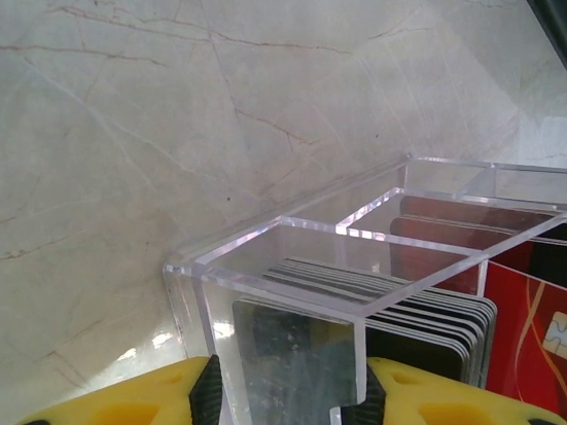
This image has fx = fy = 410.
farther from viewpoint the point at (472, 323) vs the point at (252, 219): point at (252, 219)
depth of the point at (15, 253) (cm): 7.6
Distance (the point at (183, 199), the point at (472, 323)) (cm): 6.9
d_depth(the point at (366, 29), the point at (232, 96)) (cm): 2.2
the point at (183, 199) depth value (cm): 9.5
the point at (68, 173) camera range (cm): 7.8
